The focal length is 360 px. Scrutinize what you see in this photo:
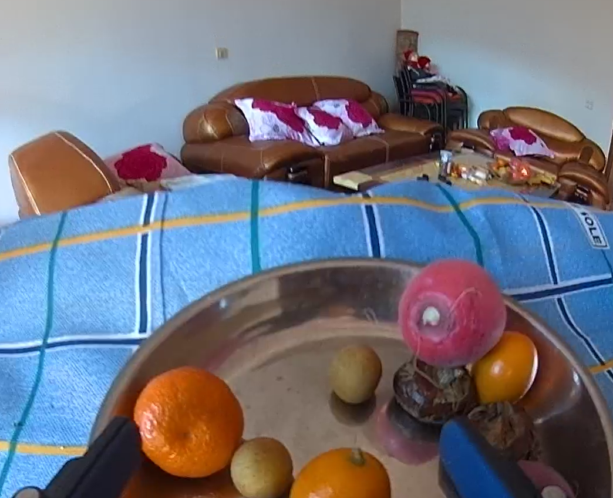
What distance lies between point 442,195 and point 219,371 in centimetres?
21.5

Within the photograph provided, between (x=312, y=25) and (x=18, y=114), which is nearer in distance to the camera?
(x=18, y=114)

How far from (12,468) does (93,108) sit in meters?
2.400

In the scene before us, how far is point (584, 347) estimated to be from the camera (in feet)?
0.652

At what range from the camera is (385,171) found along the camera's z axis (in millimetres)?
1698

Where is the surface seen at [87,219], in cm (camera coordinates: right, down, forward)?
(-16.6, -2.9, 23.9)

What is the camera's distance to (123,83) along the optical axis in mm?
1998

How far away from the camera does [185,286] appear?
0.222m

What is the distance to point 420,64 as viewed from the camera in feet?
11.563

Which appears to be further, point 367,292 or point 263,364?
point 367,292

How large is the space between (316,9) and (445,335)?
360.8 centimetres

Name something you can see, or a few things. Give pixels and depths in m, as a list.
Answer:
- steel bowl (276, 292): 0.208 m
- pink round fruit (452, 312): 0.139 m

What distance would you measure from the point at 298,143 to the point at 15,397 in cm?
211.5

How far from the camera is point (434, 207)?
261 mm

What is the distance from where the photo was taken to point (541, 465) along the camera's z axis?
0.088 m

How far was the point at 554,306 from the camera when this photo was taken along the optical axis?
0.234 meters

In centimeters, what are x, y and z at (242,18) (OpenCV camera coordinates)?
(-46.9, -189.0, 243.8)

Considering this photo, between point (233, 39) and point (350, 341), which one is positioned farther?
point (233, 39)
